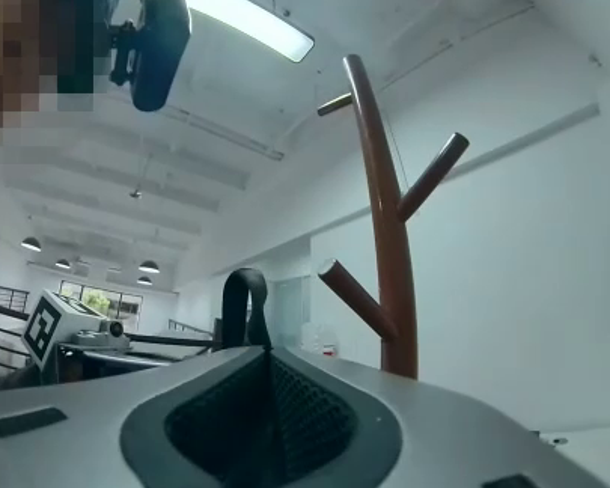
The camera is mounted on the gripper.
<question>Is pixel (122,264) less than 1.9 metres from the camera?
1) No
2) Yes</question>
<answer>1) No</answer>
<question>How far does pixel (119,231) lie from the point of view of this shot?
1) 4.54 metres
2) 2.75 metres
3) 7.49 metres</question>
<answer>1) 4.54 metres</answer>
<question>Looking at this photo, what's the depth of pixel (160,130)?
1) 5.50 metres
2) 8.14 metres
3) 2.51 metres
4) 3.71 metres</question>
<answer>3) 2.51 metres</answer>
